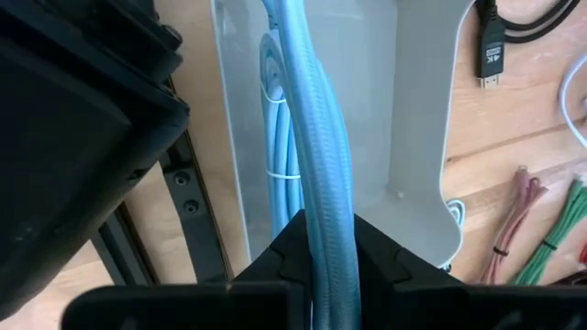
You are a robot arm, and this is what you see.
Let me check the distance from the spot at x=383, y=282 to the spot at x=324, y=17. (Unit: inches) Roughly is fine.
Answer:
My estimate is 7 in.
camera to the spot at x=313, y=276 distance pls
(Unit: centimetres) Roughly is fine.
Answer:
Close to 7 cm.
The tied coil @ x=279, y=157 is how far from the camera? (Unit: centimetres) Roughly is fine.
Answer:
About 15 cm from the camera.
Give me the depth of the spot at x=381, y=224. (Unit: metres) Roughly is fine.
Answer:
The depth is 0.23 m.
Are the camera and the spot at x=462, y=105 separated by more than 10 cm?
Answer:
Yes
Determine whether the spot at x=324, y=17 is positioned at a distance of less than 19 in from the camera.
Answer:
Yes
